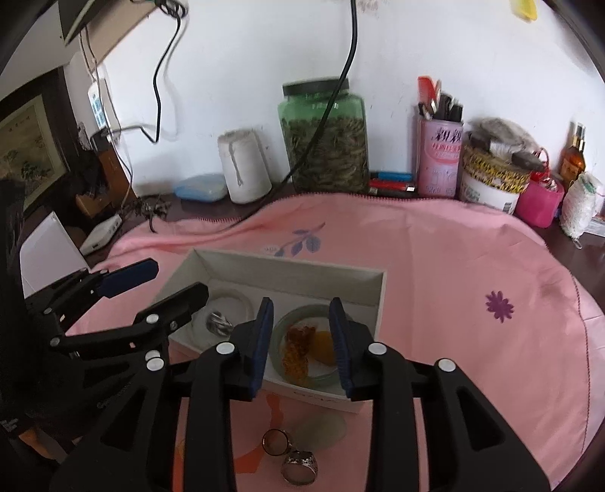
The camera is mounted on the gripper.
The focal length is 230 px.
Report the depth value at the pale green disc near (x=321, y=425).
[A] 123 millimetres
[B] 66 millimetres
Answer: A
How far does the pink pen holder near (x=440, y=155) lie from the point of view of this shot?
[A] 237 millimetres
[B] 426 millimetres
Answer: A
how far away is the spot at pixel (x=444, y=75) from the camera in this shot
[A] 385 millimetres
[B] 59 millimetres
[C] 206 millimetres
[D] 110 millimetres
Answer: C
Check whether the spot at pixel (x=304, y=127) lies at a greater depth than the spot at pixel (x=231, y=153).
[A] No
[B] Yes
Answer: A
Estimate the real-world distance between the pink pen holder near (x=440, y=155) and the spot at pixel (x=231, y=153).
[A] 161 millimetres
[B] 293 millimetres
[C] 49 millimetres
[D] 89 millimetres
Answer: B
